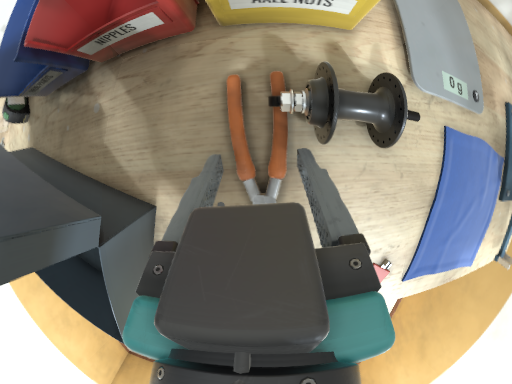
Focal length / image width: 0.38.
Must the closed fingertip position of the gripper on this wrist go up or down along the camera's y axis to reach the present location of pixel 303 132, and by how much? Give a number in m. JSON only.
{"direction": "up", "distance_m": 0.030}

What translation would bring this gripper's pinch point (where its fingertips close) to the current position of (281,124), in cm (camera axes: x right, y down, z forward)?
(2.0, -3.3, 0.1)

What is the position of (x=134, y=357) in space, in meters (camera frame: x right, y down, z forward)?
(-1.940, 2.643, 1.906)

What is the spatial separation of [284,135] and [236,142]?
4.4cm

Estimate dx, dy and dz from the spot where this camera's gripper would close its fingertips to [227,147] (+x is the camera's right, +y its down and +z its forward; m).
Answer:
(-0.031, -0.016, 0.023)

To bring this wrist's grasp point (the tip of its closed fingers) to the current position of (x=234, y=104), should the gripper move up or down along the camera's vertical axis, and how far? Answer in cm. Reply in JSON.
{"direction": "up", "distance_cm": 5.2}

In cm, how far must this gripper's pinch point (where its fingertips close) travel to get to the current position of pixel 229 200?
6.1

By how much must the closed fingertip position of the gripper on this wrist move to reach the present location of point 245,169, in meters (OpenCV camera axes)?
(-0.013, 0.007, 0.013)

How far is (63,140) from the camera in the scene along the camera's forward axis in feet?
0.65

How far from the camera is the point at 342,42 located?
15.0cm

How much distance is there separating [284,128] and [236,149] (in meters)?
0.05

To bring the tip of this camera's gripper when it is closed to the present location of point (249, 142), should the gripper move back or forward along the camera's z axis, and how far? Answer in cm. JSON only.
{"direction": "forward", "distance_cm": 2.1}

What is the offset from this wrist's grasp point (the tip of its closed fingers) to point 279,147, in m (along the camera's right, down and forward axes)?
(0.018, -0.012, 0.006)

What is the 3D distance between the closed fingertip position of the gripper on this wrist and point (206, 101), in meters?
0.08

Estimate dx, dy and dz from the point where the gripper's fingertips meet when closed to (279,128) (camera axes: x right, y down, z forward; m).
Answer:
(0.018, -0.029, 0.002)

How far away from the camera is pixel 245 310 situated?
0.093ft

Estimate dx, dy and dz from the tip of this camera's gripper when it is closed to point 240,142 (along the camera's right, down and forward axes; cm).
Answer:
(-1.7, -1.7, 0.8)

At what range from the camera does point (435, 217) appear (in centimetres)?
19.0

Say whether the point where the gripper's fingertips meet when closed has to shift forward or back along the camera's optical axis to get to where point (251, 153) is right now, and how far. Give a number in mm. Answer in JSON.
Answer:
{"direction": "forward", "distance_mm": 24}

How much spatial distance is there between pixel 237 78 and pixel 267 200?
119 millimetres
